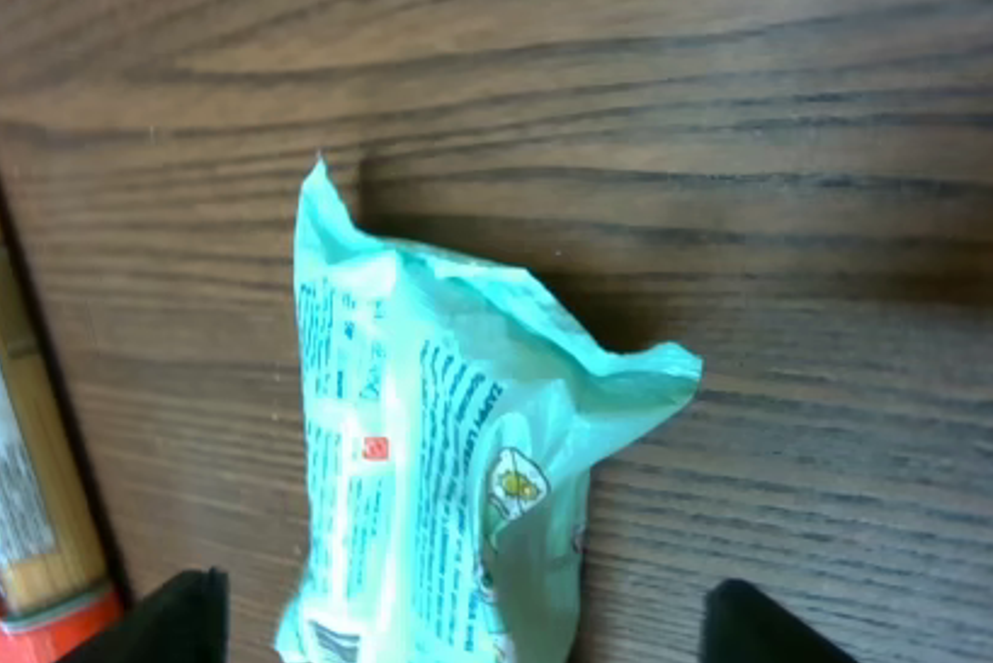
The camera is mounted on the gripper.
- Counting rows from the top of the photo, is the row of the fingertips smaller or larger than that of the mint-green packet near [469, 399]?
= larger
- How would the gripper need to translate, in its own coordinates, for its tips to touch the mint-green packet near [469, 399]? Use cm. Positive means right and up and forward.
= (0.0, 1.0, 3.6)
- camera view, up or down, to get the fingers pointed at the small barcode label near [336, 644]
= down
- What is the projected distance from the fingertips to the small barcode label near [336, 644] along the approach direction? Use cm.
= 5.6
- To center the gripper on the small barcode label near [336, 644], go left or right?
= left
